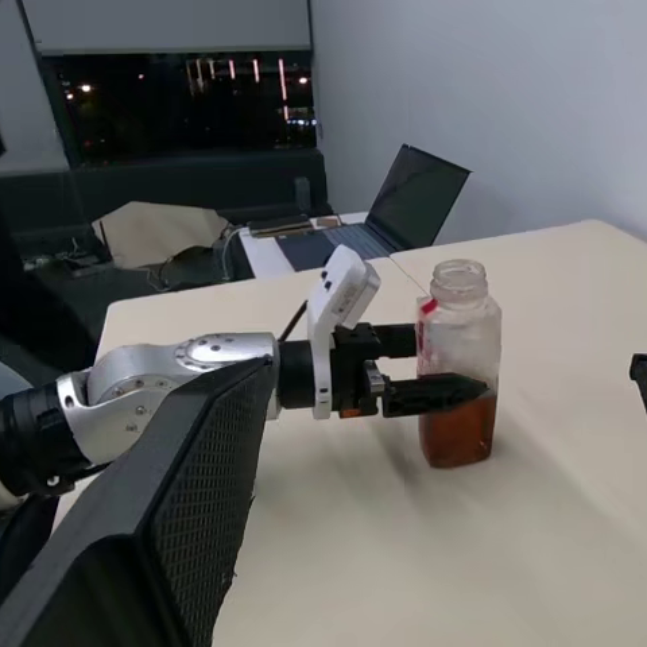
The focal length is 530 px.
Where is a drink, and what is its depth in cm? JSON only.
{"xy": [458, 429], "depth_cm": 38.4}
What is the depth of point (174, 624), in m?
0.06
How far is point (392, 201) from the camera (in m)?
1.03
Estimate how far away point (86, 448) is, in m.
0.30
